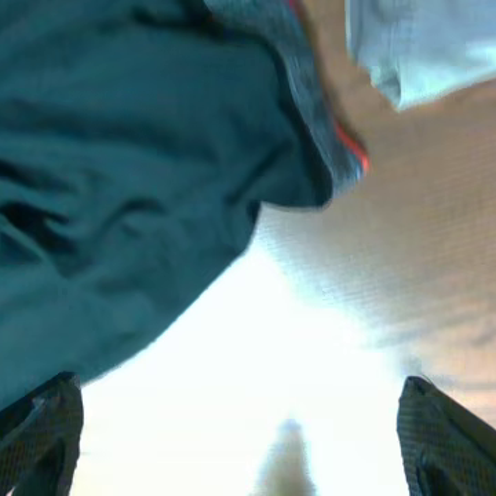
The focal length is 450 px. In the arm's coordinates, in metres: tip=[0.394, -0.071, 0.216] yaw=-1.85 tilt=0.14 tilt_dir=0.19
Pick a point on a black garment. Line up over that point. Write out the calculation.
Black garment: pixel (87, 130)
Going straight down, the gripper lands at: (264, 202)
Offset right in the image ≈ -0.121 m
Offset up in the image ≈ 0.045 m
Image right, in the arm's axes = (cos(yaw), sin(yaw)) = (cos(-1.85), sin(-1.85)) = (-0.276, -0.961)
Image up, in the arm's axes = (-sin(yaw), cos(yaw)) = (0.961, -0.276)
Move = offset right × image right + offset up × image up = -0.121 × (-0.276, -0.961) + 0.045 × (0.961, -0.276) = (0.077, 0.104) m
Goal = tip + move = (0.394, -0.071) + (0.077, 0.104) = (0.471, 0.033) m
Distance to move = √(0.077² + 0.104²) = 0.129 m
Lined up to begin with (within 0.02 m)? 0.129 ≥ 0.02, so no
